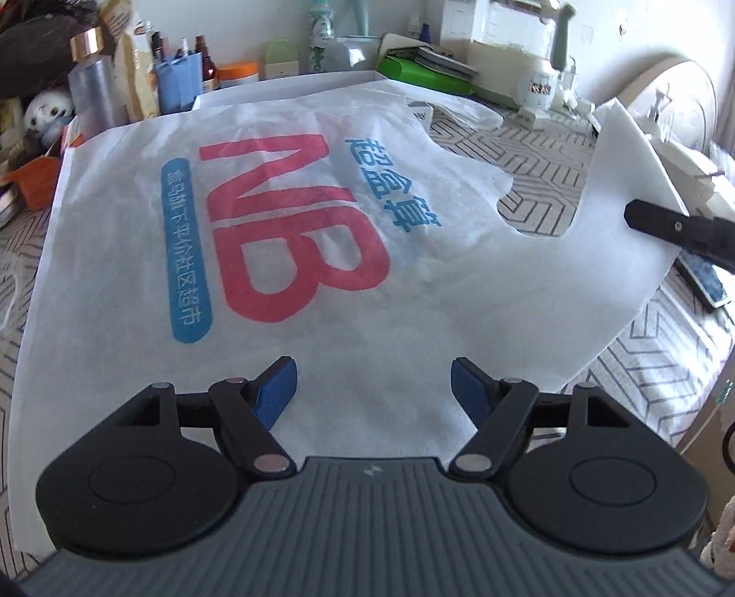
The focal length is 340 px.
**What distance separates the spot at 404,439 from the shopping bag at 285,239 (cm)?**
Straight line: 14.8 cm.

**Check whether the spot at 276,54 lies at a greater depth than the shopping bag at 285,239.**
Yep.

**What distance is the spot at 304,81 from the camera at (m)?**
Looks like 0.421 m.

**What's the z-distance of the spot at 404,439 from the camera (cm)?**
Depth: 15.0 cm.

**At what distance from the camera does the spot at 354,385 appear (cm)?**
Close to 16.8 cm.

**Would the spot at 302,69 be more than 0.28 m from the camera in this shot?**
Yep.

